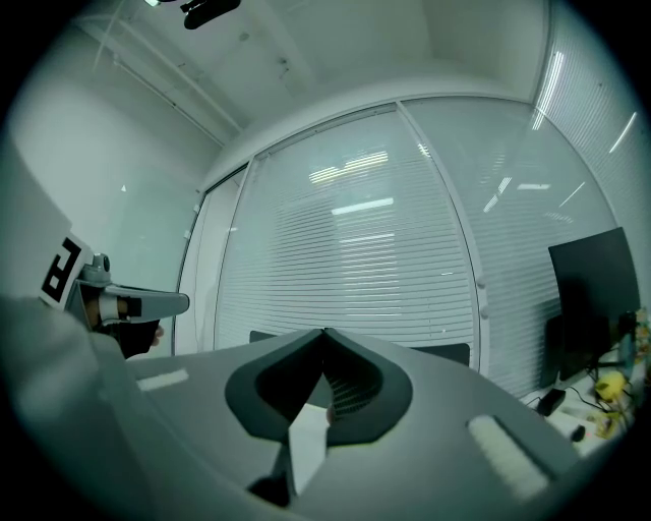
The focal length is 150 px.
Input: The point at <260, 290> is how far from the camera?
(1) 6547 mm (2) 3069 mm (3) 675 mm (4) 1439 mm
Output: 3
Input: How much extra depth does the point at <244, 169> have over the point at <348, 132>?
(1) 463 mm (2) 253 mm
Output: 1
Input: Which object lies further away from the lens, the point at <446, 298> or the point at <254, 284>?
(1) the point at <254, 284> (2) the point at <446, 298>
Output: 1
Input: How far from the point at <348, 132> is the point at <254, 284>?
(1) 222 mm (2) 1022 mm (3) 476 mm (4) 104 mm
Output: 2
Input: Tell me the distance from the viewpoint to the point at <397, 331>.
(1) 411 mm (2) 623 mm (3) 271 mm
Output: 1
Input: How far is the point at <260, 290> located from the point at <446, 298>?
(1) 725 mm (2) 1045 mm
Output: 1
